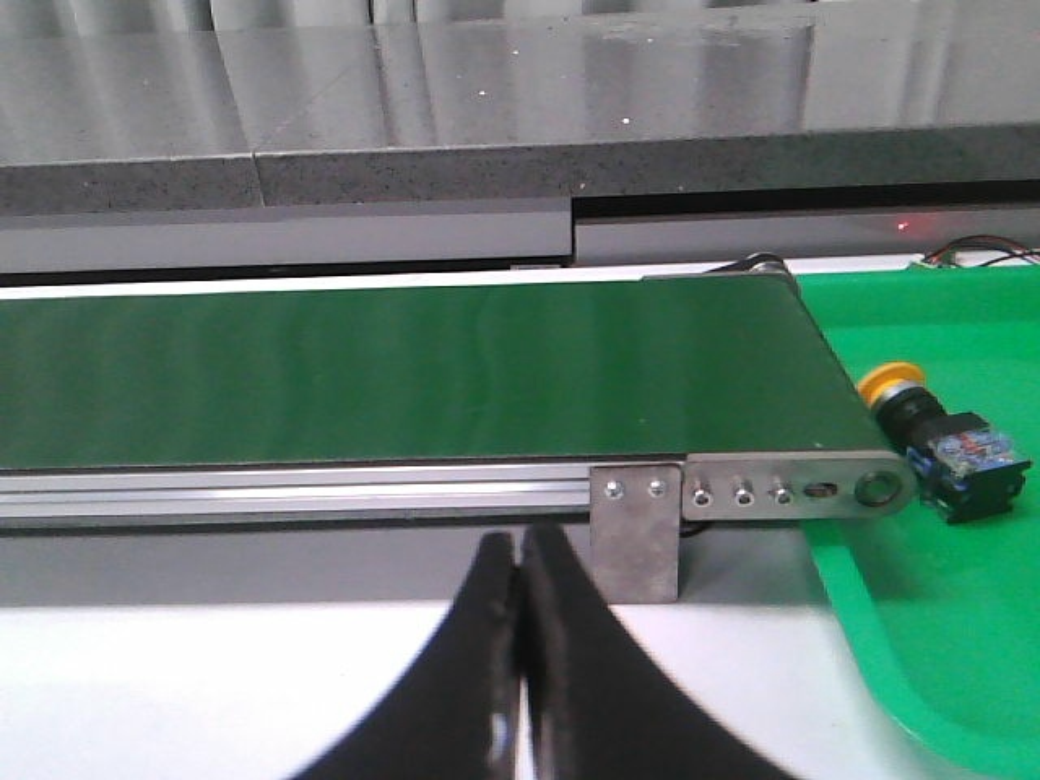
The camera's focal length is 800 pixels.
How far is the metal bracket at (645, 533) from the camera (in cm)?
30.0
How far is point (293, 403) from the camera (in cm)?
33.2
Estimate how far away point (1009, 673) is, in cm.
28.1
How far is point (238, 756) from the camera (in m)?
0.274
